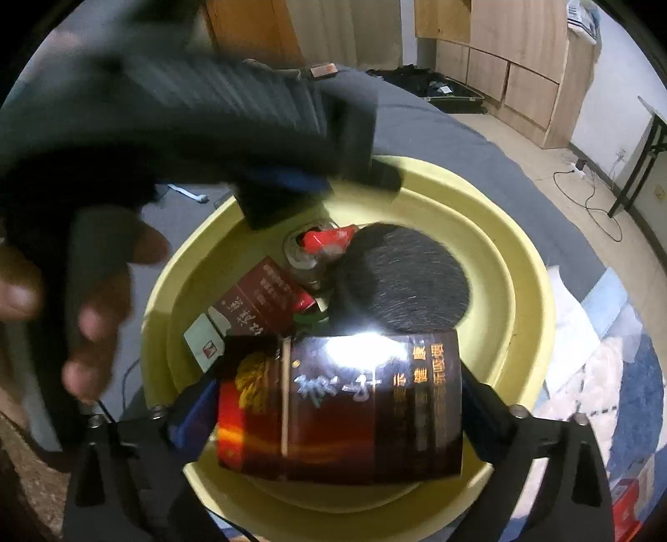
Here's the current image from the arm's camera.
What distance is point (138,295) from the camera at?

Approximately 0.26 metres.

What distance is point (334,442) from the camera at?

Approximately 0.08 metres.

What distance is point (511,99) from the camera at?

Approximately 1.04 metres.

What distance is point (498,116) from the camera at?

Approximately 1.22 metres.

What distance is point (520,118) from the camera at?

Approximately 1.07 metres.

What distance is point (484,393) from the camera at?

Approximately 0.08 metres.

